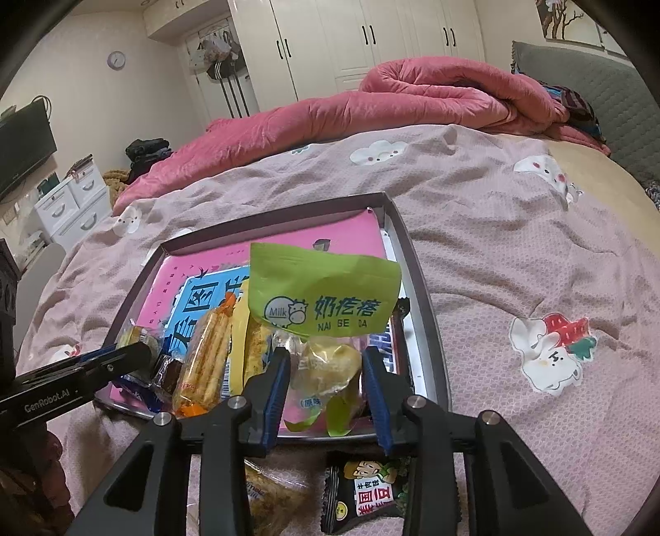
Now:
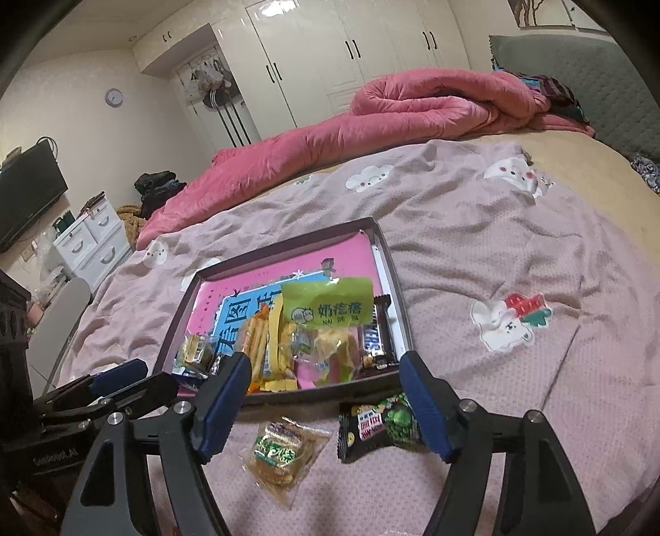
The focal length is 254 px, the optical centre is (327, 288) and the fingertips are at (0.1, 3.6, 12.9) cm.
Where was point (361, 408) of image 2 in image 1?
[361, 470]
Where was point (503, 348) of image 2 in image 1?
[552, 388]
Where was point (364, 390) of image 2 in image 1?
[368, 439]
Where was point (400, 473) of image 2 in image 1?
out of view
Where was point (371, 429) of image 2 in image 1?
[375, 506]
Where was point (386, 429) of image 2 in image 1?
[396, 504]
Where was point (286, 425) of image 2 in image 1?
[249, 476]
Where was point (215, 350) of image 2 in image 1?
[163, 348]
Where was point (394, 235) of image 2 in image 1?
[410, 220]
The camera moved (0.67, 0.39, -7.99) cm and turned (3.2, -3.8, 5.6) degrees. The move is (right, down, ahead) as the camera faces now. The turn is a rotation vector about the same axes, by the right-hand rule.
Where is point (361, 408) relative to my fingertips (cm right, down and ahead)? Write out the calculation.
Match in image 1: (361, 470)
Lens distortion: too large to triangulate
Depth by eye: about 17.8 cm
Right of the camera: about 2.7 cm
Down from the camera: about 9.2 cm
Offset = (right, down, depth) - fingertips = (2.7, 9.2, 17.8) - (0.1, 3.6, 12.9) = (2.6, 5.6, 4.9) cm
If I closed now, would that point be between the fingertips? no
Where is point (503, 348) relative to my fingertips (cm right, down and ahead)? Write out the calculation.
Match in image 1: (552, 388)
Lens distortion: too large to triangulate
Depth by eye: about 17.0 cm
Right of the camera: about 14.7 cm
Down from the camera: about 5.0 cm
Offset = (right, down, depth) - fingertips = (14.7, 5.0, 17.0) - (0.1, 3.6, 12.9) = (14.6, 1.4, 4.1) cm
If I closed now, would that point be between the fingertips? no
